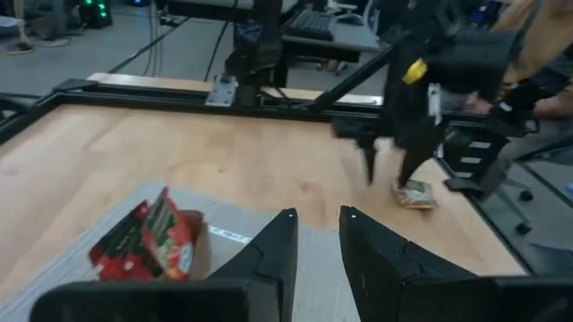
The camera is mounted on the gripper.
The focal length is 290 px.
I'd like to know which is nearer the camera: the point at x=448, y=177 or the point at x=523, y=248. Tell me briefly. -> The point at x=523, y=248 is nearer.
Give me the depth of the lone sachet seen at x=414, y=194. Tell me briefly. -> 0.437 m, roughly.
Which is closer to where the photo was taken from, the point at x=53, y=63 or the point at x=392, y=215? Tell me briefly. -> The point at x=392, y=215, I think.
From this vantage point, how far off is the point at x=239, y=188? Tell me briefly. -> It's about 0.418 m away.
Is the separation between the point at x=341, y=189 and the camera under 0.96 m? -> Yes
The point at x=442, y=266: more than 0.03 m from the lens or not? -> Yes
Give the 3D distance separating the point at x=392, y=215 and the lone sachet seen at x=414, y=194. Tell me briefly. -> Straight line: 0.060 m.
